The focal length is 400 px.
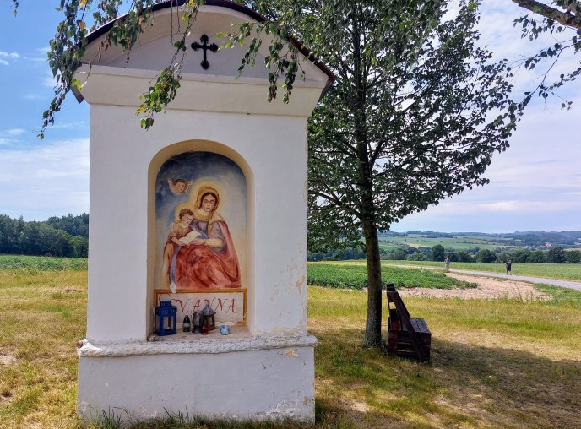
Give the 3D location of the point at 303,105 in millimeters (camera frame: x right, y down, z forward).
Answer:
(156, -1295, 4755)

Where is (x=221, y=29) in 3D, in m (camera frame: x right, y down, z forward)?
(-0.81, -2.19, 4.70)

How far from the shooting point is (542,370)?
7.55 m

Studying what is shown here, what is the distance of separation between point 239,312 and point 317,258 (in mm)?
44355

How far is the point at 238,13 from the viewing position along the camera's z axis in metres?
4.48

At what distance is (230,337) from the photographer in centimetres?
472

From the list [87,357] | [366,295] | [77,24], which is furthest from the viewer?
[366,295]

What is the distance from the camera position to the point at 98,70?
4137 mm

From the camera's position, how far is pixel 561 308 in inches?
611

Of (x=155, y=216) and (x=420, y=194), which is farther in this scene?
(x=420, y=194)

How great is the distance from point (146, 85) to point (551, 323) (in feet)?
41.6

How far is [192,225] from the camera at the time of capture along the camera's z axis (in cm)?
508

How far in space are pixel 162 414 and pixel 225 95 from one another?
12.0ft

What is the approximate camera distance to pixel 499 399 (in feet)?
20.0

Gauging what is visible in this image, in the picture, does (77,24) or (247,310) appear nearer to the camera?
(77,24)

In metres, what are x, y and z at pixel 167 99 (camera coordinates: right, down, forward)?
(-1.02, -0.96, 3.31)

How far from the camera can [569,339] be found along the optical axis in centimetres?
1010

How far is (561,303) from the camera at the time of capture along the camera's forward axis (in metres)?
17.5

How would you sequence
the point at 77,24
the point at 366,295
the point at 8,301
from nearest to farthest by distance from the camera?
the point at 77,24
the point at 8,301
the point at 366,295

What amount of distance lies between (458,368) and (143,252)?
244 inches

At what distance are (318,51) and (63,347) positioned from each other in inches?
279

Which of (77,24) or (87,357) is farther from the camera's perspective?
(87,357)

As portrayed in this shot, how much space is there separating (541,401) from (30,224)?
5521cm
